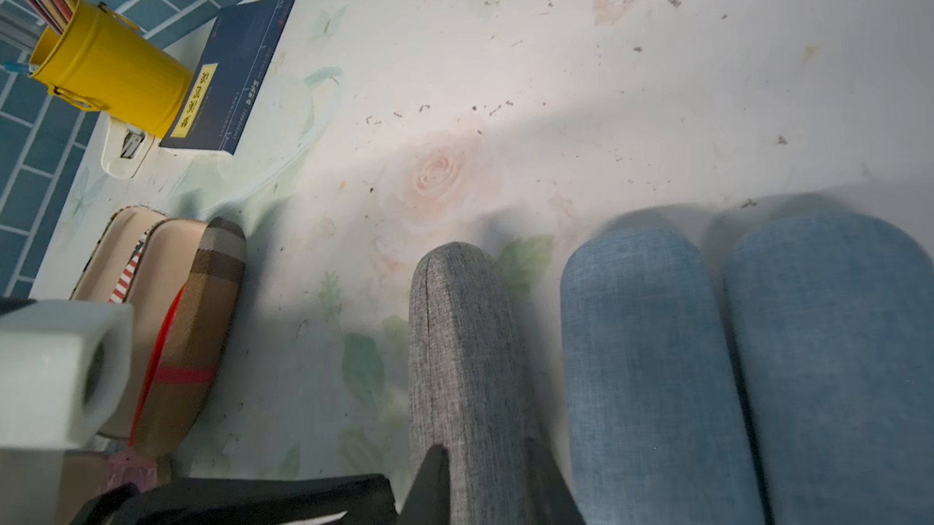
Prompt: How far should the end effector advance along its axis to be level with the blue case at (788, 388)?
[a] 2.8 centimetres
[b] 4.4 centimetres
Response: [a]

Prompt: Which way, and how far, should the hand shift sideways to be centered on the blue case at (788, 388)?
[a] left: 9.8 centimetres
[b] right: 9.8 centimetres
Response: [b]

